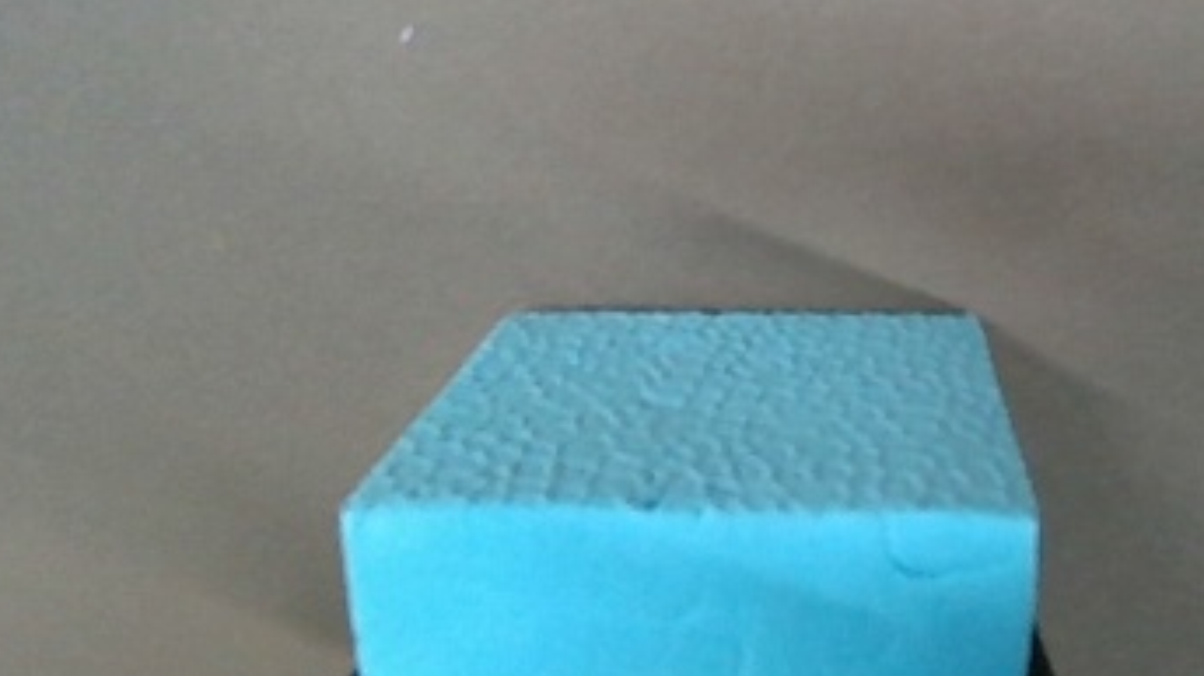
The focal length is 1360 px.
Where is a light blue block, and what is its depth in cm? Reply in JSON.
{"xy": [691, 572], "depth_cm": 11.6}
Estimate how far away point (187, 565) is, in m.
0.183
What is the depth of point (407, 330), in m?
0.174
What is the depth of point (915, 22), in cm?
16.2
